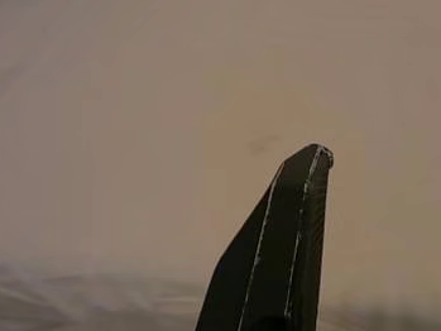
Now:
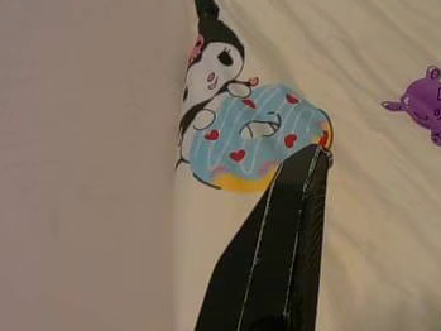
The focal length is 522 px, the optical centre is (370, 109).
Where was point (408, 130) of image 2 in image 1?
out of view
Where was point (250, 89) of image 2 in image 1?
out of view
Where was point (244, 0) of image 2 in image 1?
out of view
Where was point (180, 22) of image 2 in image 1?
out of view
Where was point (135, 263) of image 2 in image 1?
out of view
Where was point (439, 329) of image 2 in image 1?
out of view
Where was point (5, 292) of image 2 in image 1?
[361, 156]
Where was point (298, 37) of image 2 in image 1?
out of view
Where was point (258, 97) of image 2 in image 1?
out of view
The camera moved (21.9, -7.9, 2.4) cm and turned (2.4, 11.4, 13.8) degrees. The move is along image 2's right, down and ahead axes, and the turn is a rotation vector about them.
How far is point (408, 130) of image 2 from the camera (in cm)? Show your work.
Match in image 1: out of view, so can't triangulate
Estimated depth: about 50.5 cm
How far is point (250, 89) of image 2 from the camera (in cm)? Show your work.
Match in image 1: out of view, so can't triangulate
Estimated depth: about 52.1 cm
